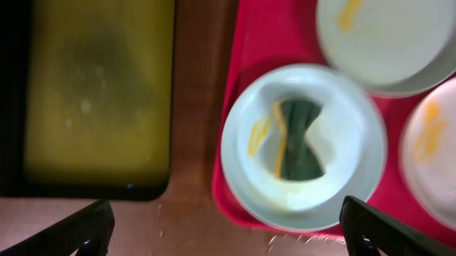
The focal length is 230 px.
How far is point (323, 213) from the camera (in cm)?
27.2
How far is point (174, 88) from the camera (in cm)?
28.0
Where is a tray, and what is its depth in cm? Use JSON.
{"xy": [276, 40], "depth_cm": 28.4}
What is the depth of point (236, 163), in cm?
27.1
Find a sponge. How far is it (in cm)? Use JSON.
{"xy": [296, 111], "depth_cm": 24.8}
